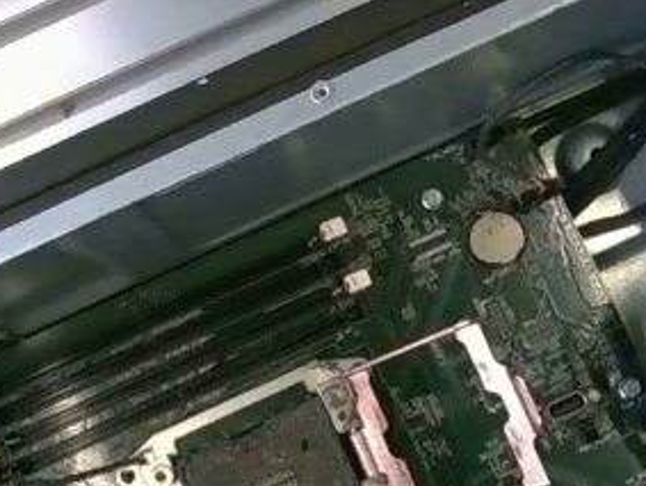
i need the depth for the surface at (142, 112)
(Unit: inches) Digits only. 7.6
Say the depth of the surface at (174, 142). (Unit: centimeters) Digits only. 19.4
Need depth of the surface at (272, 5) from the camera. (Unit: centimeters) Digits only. 37.5
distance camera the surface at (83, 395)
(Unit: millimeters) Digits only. 330
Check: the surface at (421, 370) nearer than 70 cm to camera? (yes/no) yes
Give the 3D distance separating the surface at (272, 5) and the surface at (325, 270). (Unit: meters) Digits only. 0.116
